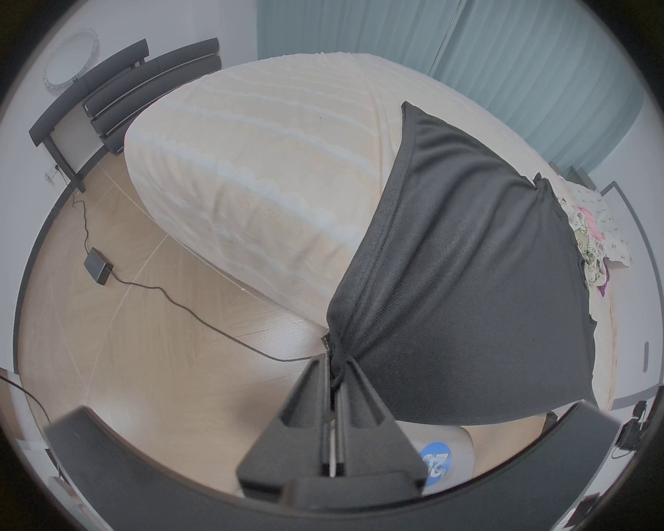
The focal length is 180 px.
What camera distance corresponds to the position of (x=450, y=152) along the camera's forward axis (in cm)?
20.1

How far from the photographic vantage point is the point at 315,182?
0.146 meters

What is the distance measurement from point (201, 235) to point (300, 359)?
0.400 metres

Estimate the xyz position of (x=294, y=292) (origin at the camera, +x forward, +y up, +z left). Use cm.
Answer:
(21.2, -3.3, 4.5)

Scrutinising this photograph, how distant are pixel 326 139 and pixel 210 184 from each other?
0.131m

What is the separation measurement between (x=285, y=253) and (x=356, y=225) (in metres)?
0.071

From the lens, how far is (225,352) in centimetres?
43.9

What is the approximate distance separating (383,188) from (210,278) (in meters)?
0.573

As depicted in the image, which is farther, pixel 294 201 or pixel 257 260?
pixel 257 260

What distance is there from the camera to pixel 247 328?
1.559ft

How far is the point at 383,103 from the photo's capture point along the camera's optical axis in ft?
0.818

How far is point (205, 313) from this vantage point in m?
0.468

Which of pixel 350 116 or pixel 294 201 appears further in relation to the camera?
pixel 350 116

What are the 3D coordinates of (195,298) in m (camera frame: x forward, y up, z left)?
(0.479, -0.103, 0.426)

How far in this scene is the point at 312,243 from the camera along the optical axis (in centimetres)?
14.7

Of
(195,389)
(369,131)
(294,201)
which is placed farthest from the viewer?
(195,389)

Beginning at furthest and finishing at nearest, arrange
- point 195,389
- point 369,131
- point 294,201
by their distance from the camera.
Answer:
1. point 195,389
2. point 369,131
3. point 294,201

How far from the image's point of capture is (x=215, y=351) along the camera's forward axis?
1.424 feet

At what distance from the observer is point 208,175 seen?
15.1cm

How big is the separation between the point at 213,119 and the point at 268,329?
493 mm

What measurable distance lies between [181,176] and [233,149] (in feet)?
0.263

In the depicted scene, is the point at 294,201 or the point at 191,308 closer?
the point at 294,201

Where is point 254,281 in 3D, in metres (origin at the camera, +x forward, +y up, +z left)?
(0.260, -0.024, 0.117)
